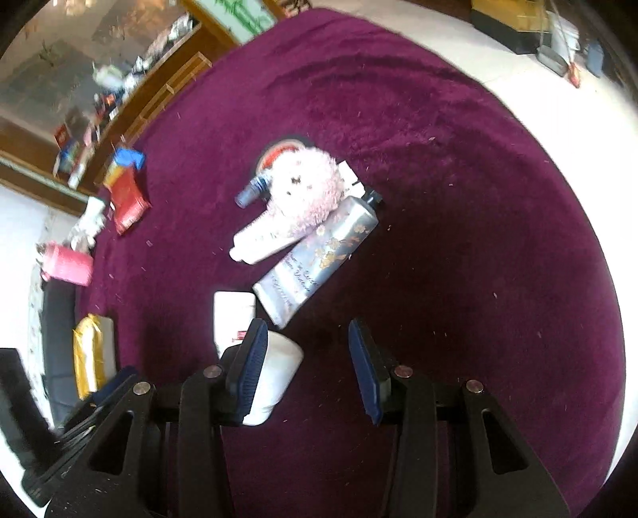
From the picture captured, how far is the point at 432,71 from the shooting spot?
14.2 centimetres

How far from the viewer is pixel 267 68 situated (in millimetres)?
277

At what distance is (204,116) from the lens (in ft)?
1.05

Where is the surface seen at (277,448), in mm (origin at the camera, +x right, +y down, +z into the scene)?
(-20, 136, 140)

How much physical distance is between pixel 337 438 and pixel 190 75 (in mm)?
1232

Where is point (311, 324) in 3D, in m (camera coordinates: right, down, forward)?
(0.004, 0.040, 0.153)

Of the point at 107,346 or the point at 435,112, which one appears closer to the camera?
the point at 435,112

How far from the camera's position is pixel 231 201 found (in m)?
0.22

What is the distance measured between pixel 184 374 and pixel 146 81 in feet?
3.76

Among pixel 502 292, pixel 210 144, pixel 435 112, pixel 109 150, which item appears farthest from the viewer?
pixel 109 150

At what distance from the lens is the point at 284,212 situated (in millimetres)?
141

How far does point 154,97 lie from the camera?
75.6cm

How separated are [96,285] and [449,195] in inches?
25.04

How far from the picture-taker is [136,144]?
1.703 ft

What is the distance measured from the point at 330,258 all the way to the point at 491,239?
0.10m

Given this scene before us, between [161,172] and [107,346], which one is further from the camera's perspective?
[161,172]

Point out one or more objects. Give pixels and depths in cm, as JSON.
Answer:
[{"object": "flowered silver tube", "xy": [319, 255], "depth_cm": 14.3}, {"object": "pink fluffy toy", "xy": [307, 191], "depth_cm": 13.3}, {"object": "white bottle", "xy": [275, 379], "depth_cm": 12.2}]

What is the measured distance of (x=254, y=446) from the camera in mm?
148
